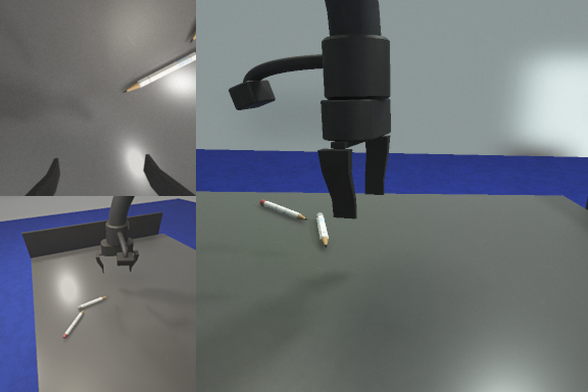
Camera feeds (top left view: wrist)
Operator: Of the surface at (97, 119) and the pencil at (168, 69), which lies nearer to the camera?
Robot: pencil at (168, 69)
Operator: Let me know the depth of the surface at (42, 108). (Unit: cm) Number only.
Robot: 19.2
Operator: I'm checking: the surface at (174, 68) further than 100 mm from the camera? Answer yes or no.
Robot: yes
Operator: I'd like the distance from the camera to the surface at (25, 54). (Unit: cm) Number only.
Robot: 16.3
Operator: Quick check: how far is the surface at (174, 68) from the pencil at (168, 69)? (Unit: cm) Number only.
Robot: 0.7
